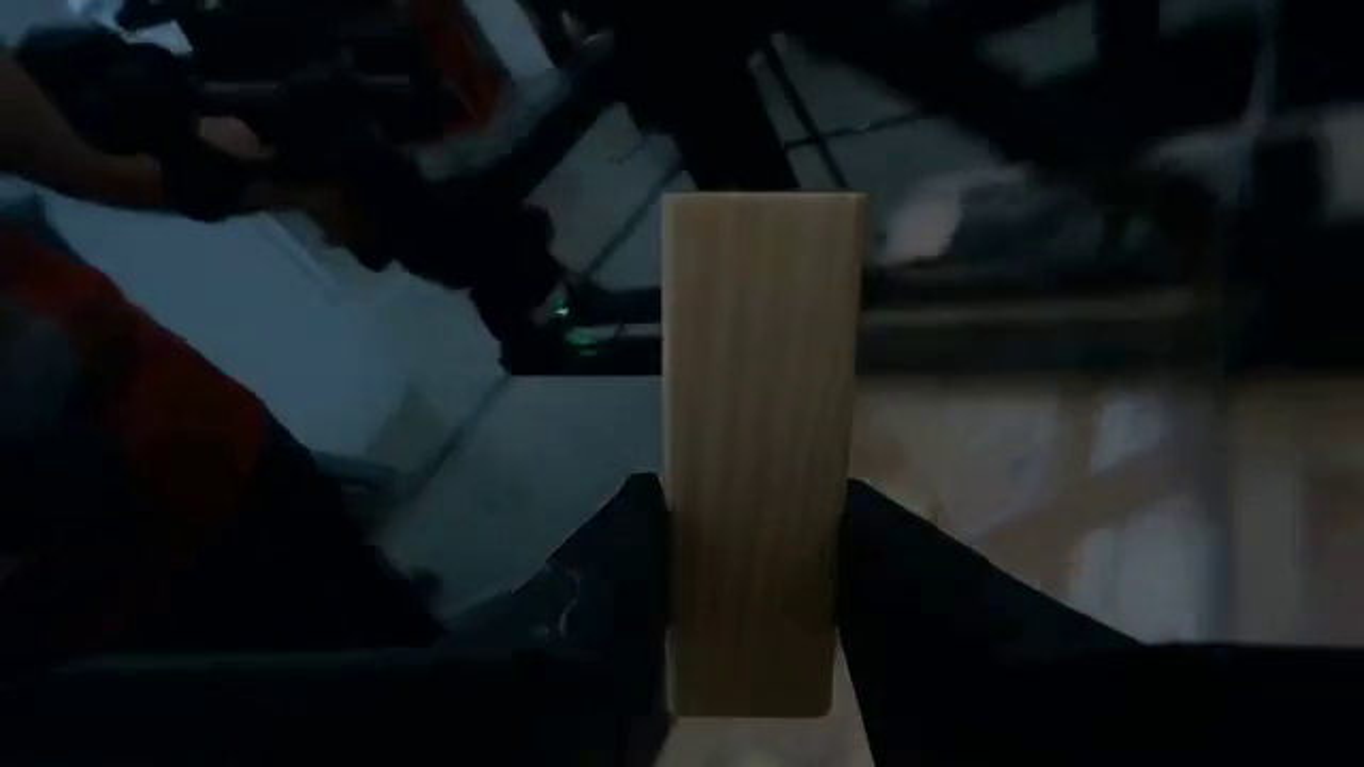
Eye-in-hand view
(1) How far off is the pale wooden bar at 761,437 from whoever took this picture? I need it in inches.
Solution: Close to 3.5 in.
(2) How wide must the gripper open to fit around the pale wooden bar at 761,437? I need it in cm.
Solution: Probably around 2.4 cm.
